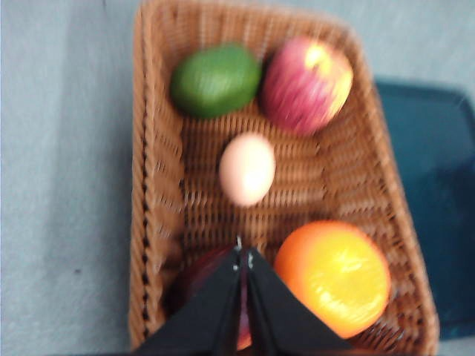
Operator: Could you check if the red-yellow apple is to the left or right of the green fruit at (215, 79) in this image?
Robot: right
Operator: Direction check: does moving the tan egg to the basket at (156, 185) mean going left or right in the image?
Robot: left
Operator: width of the tan egg more than 77 mm?
Robot: no
Operator: Starting from the green fruit at (215, 79), which way in the image do you go to reach the basket at (156, 185): up or down?
Robot: down
Operator: On screen, is the red-yellow apple positioned down or up compared with the tan egg?
Robot: up
